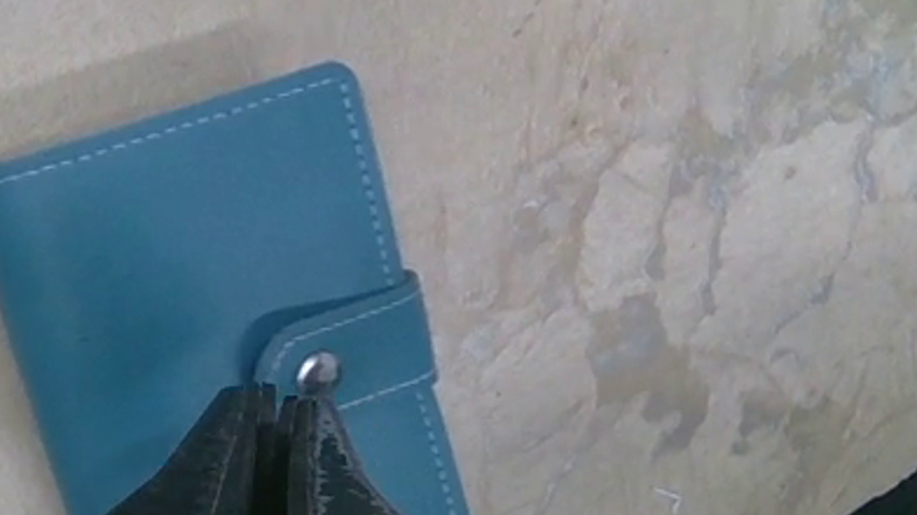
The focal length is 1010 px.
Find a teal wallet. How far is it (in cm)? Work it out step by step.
Position in the image: (190, 253)
Opposite edges: (36, 415), (421, 301)
Size in the image = sqrt((421 - 36)**2 + (415 - 301)**2) = 402 px
Real size ~ 7.4 cm
Distance from the camera = focal length * real size / size in the image = 1010 * 7.4 / 402 = 18.6 cm
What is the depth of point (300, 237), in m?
0.186
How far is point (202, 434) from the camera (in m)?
0.118
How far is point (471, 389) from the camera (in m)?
0.236
